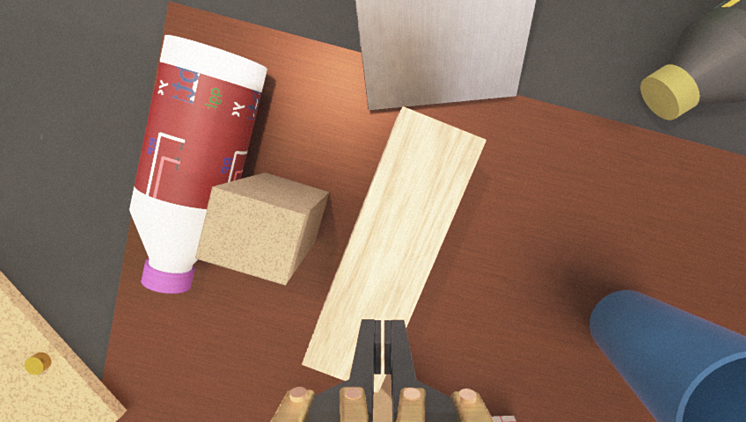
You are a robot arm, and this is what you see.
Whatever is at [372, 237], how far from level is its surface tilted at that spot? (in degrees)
0 degrees
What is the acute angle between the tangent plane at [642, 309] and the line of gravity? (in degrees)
5 degrees
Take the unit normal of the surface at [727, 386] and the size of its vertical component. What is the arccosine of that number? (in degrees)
85 degrees
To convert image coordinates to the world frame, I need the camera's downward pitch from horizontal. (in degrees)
81 degrees
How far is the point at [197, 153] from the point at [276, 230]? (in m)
0.08 metres
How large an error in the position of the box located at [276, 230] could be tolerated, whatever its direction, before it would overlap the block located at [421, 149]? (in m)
0.02 metres
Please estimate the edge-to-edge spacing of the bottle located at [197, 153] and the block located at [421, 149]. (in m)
0.08 metres
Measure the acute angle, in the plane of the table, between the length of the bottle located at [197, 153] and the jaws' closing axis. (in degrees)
74 degrees
